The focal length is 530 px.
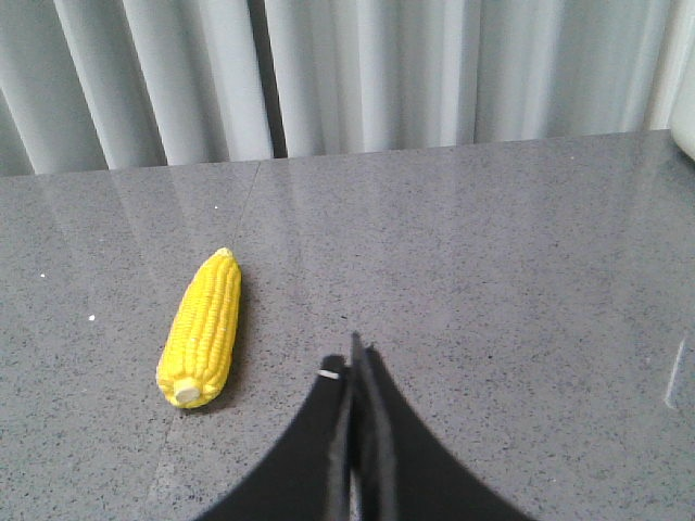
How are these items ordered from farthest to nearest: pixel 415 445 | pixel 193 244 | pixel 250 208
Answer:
pixel 250 208 > pixel 193 244 > pixel 415 445

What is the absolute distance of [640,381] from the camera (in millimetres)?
383

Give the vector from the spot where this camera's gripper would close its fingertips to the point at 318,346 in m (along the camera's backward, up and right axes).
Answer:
(-0.322, -0.049, -0.024)

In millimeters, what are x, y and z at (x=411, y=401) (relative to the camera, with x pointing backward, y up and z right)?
(-384, -110, 48)

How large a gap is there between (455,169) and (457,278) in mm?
237

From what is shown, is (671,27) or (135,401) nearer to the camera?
(135,401)

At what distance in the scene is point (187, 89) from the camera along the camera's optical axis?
2.438 feet

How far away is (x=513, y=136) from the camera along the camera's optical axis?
77.6 cm

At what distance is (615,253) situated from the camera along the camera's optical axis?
0.51 m

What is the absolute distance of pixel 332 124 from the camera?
774 mm

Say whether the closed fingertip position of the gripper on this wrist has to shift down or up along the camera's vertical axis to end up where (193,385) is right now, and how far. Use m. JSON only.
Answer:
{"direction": "down", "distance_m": 0.063}

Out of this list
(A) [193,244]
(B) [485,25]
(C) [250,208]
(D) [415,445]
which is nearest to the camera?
(D) [415,445]

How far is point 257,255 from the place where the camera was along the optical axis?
560 millimetres

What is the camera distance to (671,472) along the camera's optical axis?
0.32 metres

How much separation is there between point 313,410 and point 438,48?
2.259ft

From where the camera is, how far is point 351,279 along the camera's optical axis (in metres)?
0.51

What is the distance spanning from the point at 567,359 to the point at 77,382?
0.38 metres

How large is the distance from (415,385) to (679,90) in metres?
0.55

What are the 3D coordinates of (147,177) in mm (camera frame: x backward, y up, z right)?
(-748, 98, -274)

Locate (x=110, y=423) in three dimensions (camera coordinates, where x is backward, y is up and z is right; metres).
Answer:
(-0.387, -0.126, -0.168)

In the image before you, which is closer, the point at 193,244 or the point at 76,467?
the point at 76,467

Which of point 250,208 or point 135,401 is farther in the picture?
point 250,208

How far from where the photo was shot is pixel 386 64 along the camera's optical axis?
71.6cm

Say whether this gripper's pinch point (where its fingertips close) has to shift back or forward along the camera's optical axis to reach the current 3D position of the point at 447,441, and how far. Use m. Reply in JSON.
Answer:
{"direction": "forward", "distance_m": 0.237}

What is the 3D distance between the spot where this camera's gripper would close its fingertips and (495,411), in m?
0.28

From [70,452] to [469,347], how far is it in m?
0.30

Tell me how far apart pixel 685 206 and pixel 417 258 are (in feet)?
0.98
